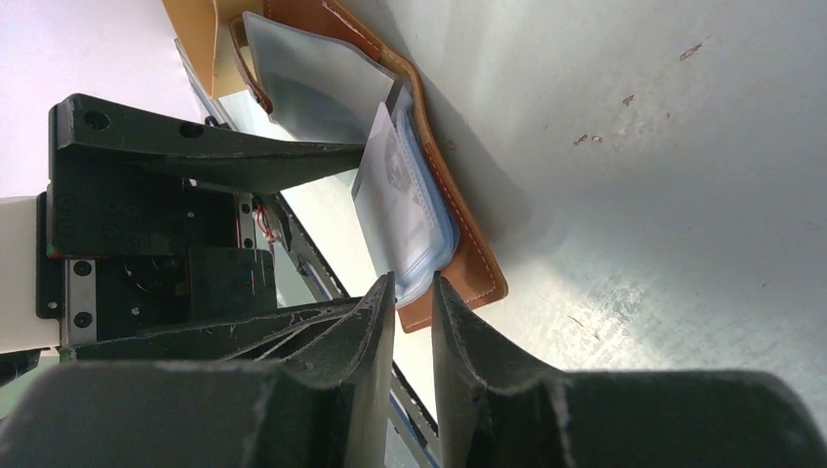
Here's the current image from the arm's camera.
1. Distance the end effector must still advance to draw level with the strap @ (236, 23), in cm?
11.5 centimetres
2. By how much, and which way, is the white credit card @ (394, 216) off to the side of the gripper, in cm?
left: 0.8 centimetres
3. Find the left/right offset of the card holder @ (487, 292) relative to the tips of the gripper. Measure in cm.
right: 2.7 centimetres
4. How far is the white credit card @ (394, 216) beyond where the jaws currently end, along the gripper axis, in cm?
3.3 centimetres
